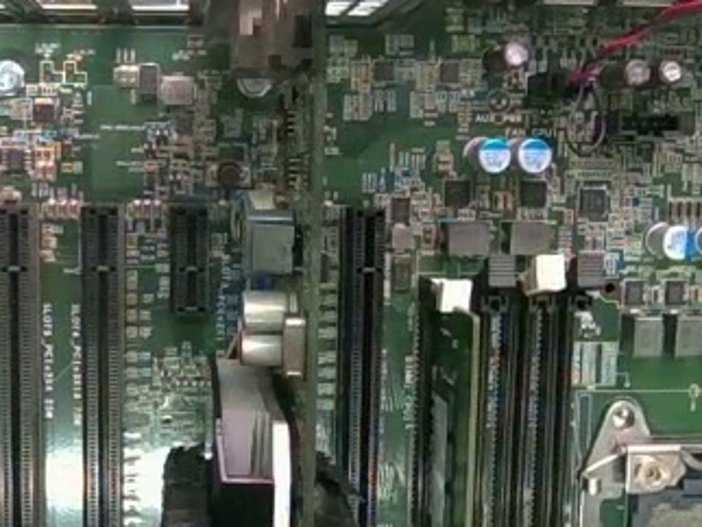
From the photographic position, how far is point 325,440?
214 mm

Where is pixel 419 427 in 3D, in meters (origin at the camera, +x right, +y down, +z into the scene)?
(0.016, 0.040, 0.218)

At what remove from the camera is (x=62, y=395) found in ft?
0.664

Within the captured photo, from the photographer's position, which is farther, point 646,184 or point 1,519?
point 646,184

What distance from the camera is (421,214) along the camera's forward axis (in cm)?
21.4

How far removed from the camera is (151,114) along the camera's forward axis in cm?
19.9

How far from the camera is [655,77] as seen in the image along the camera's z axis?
0.210m

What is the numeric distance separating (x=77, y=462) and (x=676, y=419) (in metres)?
0.150

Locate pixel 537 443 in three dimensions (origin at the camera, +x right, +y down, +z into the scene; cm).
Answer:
(4.5, 4.4, 22.5)

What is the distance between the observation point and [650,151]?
222 millimetres

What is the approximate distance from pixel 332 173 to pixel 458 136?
32mm

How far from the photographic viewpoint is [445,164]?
213mm

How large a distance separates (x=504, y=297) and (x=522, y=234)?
0.71 inches

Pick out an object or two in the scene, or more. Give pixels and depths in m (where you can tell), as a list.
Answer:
- motherboard (173, 123): 0.200 m
- gpu (256, 449)

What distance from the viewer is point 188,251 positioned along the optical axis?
20.1 cm

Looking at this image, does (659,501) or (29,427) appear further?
(659,501)

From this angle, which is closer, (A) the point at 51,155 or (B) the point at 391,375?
(A) the point at 51,155

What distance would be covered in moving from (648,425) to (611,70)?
0.089 m
